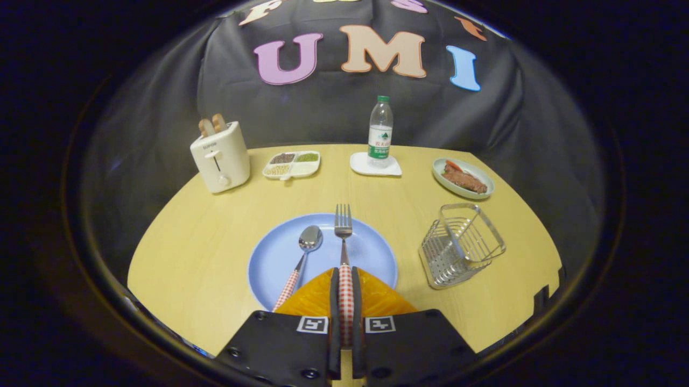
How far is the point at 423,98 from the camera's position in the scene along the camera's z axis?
562mm

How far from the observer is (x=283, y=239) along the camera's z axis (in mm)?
263

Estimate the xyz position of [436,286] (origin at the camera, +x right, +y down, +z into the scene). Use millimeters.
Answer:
(122, 136, 194)

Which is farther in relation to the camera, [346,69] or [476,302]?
[346,69]

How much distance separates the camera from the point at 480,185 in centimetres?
35.8

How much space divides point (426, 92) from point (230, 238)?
851 mm

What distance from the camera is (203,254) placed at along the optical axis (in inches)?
8.98

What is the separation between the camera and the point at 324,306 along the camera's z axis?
8.4cm

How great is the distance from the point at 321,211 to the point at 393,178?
228mm

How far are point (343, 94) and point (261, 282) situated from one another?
0.725m

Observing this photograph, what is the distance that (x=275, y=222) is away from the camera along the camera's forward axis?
310mm

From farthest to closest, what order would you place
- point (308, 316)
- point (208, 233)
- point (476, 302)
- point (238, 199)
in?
point (238, 199)
point (208, 233)
point (476, 302)
point (308, 316)

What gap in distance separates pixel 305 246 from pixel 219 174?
11.99 inches

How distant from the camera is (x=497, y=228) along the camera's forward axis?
0.946 feet

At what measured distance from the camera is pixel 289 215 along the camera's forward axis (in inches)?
12.96

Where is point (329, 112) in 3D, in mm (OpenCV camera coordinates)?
(-75, -413, 631)

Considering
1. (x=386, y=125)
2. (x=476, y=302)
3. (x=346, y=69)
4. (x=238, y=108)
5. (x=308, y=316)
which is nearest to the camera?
(x=308, y=316)

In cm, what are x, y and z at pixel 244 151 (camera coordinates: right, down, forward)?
(-29.8, -16.5, 42.7)

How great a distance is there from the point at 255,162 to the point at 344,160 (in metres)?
0.300

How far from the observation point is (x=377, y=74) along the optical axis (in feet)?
1.659

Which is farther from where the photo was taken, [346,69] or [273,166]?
[346,69]

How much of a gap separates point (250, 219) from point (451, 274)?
35.6 cm
